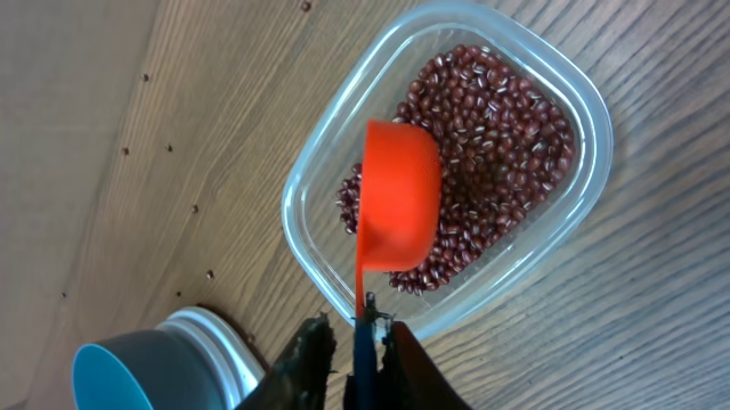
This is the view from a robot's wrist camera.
Tell me the up/down offset of the scoop @ x=402, y=166 relative to the end effector's line of sight in the wrist image. (in centimeters)
2.8 cm up.
In a straight line, how far is the blue bowl @ x=140, y=370 from the fingertips? (in centimeters)
28.1 cm.
Is the scoop @ x=402, y=166 left or right of the gripper, and by how much? (in centimeters)
1.4 cm to the right.
How far is the scoop @ x=402, y=166 beyond where the jaws currently end, along the gripper axis? (in centimeters)
5.5 cm.
